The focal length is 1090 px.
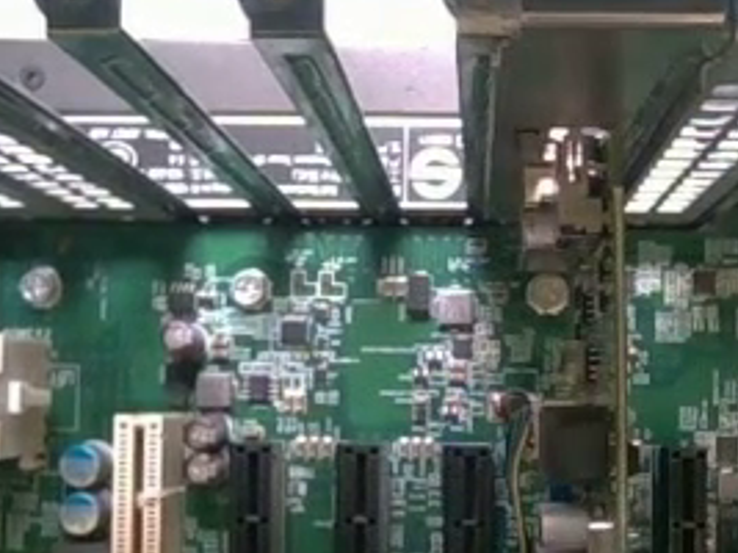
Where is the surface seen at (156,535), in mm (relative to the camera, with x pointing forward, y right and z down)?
(203, -39, 48)

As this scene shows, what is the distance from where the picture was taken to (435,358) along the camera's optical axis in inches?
8.43

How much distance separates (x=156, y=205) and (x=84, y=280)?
25 mm

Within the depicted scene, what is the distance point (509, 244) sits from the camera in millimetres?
215

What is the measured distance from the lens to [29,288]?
223 mm

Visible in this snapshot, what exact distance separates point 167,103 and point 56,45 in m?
0.023

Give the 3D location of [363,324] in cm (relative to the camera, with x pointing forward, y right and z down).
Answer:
(21.6, -0.1, 1.0)

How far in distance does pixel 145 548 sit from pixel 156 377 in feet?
0.113

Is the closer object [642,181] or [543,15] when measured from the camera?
[543,15]

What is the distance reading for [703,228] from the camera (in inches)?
8.33

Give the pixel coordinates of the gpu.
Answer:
[562,529]

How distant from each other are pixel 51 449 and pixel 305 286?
0.195 ft

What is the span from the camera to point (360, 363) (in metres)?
0.215

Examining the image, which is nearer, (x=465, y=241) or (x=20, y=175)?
(x=20, y=175)

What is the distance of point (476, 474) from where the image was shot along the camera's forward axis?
206mm

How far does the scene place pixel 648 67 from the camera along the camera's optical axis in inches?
4.62

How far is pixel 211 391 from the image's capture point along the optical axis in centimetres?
21.6

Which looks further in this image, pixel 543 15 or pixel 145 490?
pixel 145 490
